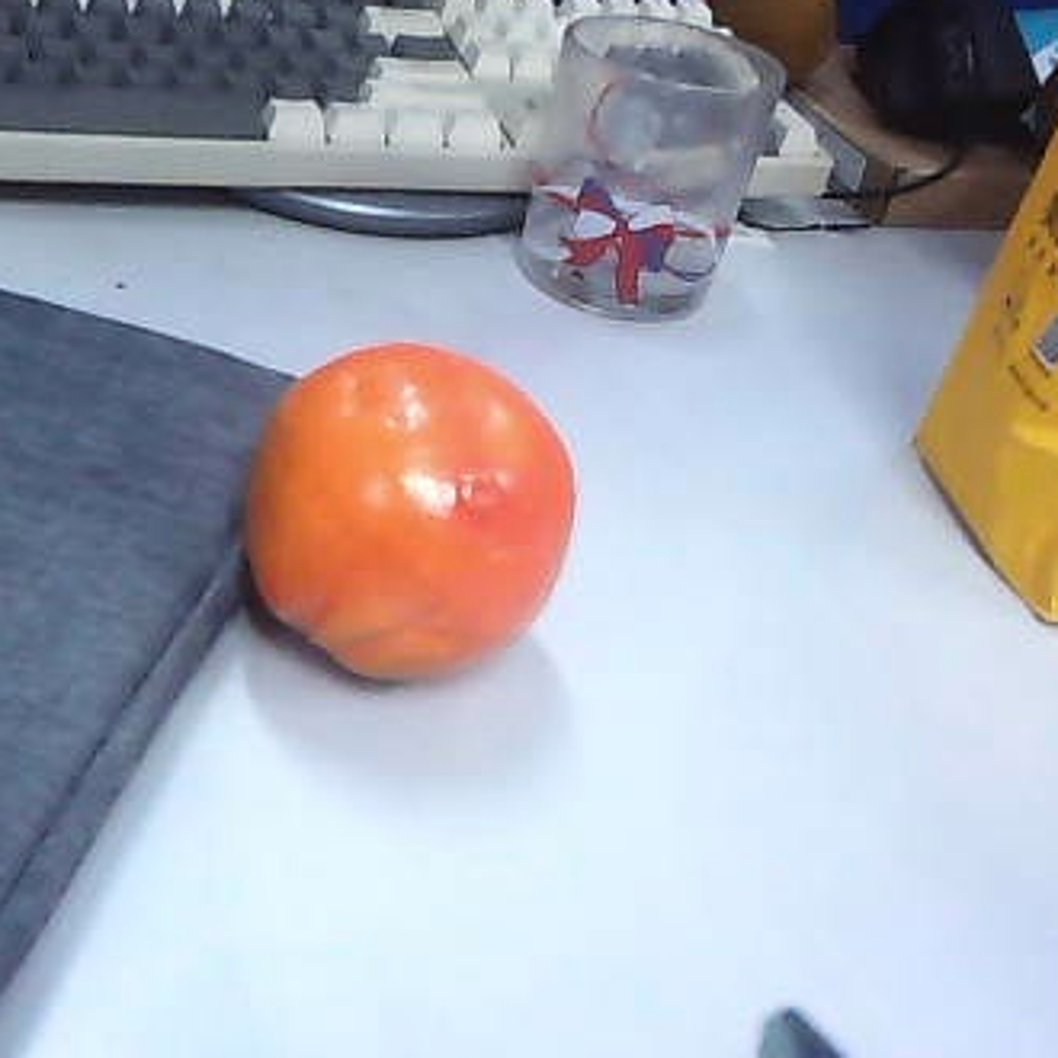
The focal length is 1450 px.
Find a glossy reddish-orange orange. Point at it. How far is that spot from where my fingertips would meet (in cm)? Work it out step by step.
Where the fingertips would meet: at (211, 1029), depth ≈ 9.5 cm
Glossy reddish-orange orange: at (415, 488), depth ≈ 30.4 cm
Forward = object depth − fingertip depth = 30.4 − 9.5 = 20.9 cm
Right of the fingertips ≈ 2.2 cm
Down from the fingertips ≈ -2.9 cm
Straight-line distance = √(forward² + right² + down²) = √(20.9² + 2.2² + (-2.9)²) = 21.2 cm
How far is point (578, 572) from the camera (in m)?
0.40
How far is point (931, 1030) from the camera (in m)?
0.29
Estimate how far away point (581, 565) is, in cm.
39.8
